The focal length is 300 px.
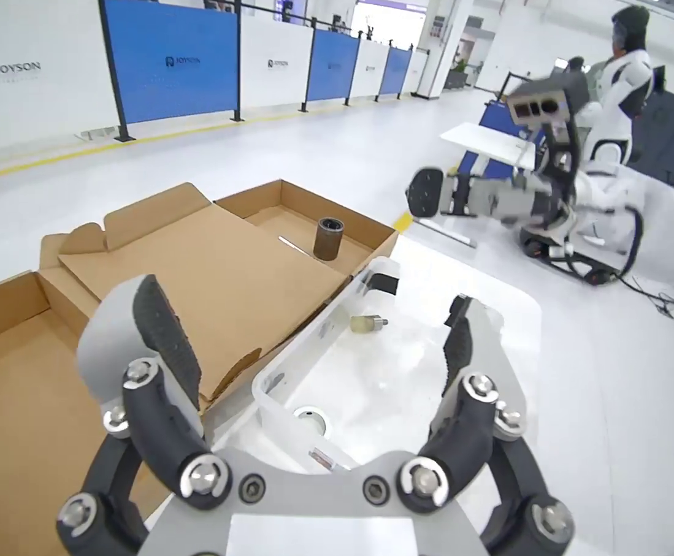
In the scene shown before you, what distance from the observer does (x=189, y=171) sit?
7.476 ft

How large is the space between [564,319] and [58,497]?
227.5cm

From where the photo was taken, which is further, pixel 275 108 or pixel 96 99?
pixel 275 108

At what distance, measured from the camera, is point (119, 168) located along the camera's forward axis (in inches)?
82.06

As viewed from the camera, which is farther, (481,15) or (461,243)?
(481,15)

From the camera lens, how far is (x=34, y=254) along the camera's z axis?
127.3 cm

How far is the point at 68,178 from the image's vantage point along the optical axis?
6.018 ft

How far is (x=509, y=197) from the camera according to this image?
30.1 centimetres

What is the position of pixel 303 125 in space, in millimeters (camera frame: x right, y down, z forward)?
(-443, -2014, 3871)

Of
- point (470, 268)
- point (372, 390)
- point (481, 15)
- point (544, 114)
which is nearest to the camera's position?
point (544, 114)

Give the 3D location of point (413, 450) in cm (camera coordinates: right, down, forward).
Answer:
(8.9, 20.0, 33.9)

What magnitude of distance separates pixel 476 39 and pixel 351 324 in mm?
8763

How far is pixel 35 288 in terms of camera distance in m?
0.334

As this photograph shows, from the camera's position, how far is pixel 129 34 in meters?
2.137

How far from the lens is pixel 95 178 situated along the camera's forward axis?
190.7 centimetres

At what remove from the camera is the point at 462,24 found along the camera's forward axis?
5.519m

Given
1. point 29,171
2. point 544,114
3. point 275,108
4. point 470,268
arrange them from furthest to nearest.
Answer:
1. point 275,108
2. point 29,171
3. point 470,268
4. point 544,114

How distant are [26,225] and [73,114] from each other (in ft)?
4.249

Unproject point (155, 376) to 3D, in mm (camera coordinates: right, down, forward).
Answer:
(-49, 27, 74)

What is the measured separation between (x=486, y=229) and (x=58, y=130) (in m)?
3.580

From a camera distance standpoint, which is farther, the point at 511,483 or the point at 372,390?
the point at 372,390

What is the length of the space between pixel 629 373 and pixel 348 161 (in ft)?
9.158

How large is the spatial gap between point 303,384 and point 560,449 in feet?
4.371
